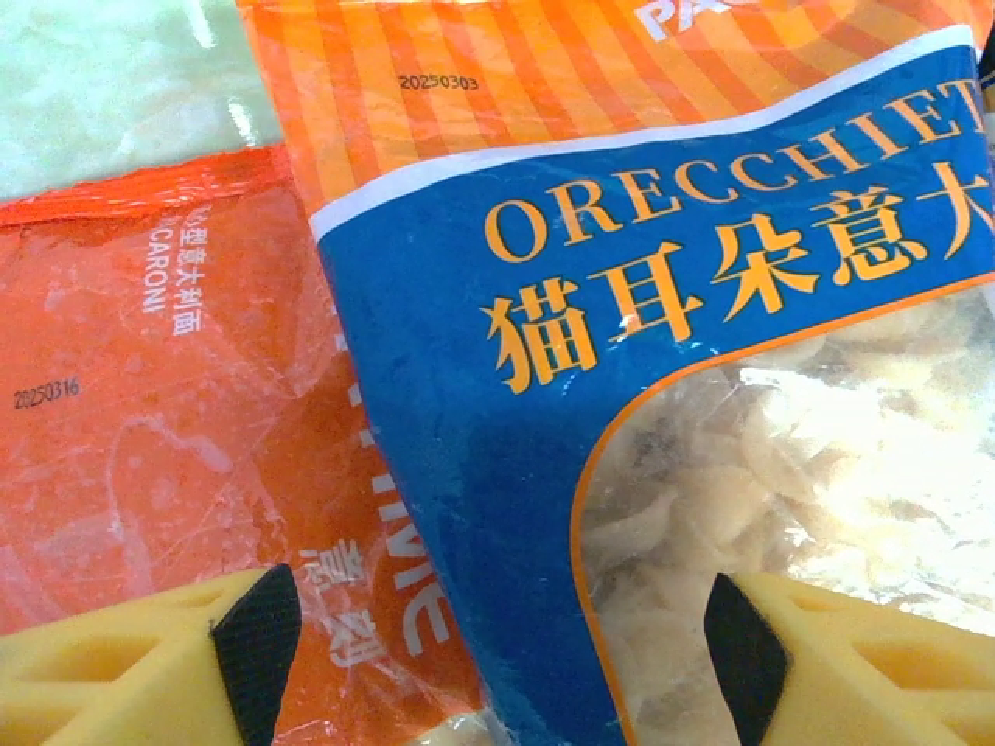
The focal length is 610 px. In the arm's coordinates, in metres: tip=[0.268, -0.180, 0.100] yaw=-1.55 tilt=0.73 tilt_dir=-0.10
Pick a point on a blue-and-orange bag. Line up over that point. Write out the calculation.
Blue-and-orange bag: at (513, 390)
Spot straight below the gripper: (503, 562)
Gap right in the picture ~ 0.002 m
Gap up in the picture ~ 0.027 m
Picture right, in the arm's axes = (cos(yaw), sin(yaw)) = (cos(-1.55), sin(-1.55)) = (0.021, -1.000)
Picture up, in the arm's axes = (-sin(yaw), cos(yaw)) = (1.000, 0.021)
Move = gap right * picture right + gap up * picture up = 0.002 * (0.021, -1.000) + 0.027 * (1.000, 0.021) = (0.027, -0.001) m
New position = tip + move = (0.268, -0.180) + (0.027, -0.001) = (0.295, -0.181) m
Length of the move = sqrt(0.027**2 + (-0.001)**2) = 0.027 m
Lined up before the move (within 0.02 m)? 0.027 >= 0.02, so no
